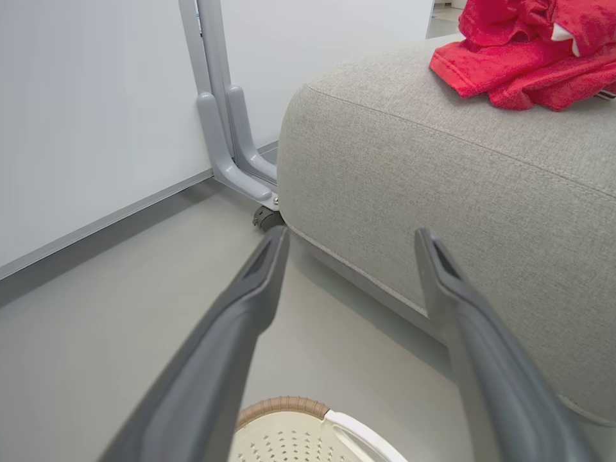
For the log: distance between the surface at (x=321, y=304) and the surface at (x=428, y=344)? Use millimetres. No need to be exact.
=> 178
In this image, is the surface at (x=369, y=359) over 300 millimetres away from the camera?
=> Yes
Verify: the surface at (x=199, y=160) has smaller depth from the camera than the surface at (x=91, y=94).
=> No
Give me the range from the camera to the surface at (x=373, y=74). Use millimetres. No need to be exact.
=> 369
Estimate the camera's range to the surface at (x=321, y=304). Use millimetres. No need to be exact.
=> 525
